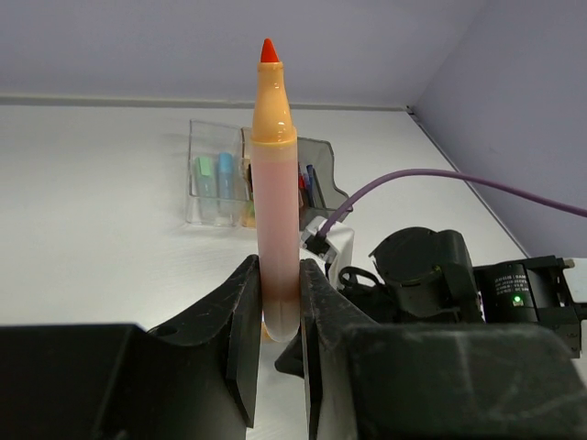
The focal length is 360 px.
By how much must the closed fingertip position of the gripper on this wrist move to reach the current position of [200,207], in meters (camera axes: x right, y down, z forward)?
(-0.126, -0.040, 0.345)

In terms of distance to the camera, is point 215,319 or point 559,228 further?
point 559,228

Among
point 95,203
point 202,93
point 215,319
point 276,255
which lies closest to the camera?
point 215,319

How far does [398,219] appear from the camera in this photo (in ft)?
2.21

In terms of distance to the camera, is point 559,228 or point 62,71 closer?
point 62,71

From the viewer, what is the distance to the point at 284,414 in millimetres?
399

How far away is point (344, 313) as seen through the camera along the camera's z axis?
0.09 m

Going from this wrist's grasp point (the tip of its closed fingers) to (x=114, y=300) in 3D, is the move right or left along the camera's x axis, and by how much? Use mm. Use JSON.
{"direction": "left", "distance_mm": 204}

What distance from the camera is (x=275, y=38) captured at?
2.156 feet

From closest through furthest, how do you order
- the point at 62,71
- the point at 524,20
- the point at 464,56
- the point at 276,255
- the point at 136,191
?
1. the point at 276,255
2. the point at 136,191
3. the point at 62,71
4. the point at 524,20
5. the point at 464,56

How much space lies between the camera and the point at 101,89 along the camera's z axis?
1.968 feet

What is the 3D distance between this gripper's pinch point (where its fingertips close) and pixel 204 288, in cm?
33.5

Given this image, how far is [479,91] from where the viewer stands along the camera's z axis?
0.84 m

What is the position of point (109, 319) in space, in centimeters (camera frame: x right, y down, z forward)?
(-20.8, 10.5, 39.7)

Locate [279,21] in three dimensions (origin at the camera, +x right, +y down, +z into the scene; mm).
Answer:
(-30, -361, 632)

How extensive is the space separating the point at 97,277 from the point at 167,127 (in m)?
0.29

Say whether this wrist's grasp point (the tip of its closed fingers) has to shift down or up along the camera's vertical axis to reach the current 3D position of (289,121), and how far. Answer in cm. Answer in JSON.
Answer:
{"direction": "up", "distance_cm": 4.5}

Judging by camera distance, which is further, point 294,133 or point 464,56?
point 464,56

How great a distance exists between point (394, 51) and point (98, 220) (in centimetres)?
70.4

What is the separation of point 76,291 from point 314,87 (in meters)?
0.62

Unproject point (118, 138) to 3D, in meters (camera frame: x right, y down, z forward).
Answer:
(-0.277, -0.135, 0.556)

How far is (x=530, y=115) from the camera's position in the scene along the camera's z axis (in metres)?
0.75

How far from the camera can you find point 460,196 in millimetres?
795

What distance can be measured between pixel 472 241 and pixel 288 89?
49.5 centimetres

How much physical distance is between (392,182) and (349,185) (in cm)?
10.7

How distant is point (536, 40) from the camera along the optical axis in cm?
72.4

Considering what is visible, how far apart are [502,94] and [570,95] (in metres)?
0.14
